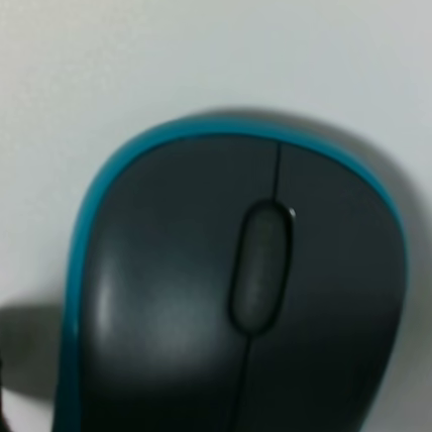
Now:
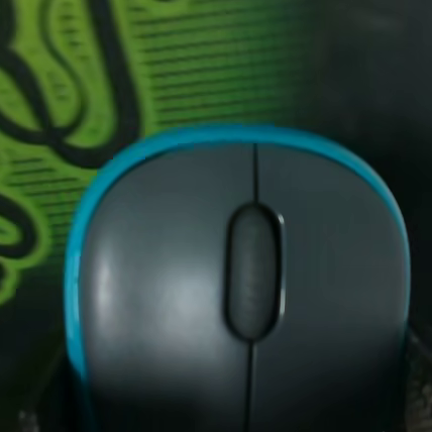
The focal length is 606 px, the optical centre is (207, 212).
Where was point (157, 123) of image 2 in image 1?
out of view
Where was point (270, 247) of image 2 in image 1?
moved
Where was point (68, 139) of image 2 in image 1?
out of view
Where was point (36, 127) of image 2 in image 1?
out of view
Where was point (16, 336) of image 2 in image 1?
on the gripper
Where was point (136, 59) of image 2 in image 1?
out of view
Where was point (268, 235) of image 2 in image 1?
moved
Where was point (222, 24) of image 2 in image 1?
out of view
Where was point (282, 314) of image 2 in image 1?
moved
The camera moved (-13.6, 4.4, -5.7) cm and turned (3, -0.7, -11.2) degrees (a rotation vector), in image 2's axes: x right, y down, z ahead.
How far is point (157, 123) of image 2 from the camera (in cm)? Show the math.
In image 1: out of view, so can't triangulate
Depth by eye: about 18.3 cm
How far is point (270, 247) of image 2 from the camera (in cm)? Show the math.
In image 1: it moved, so can't triangulate
Depth by eye: about 11.0 cm
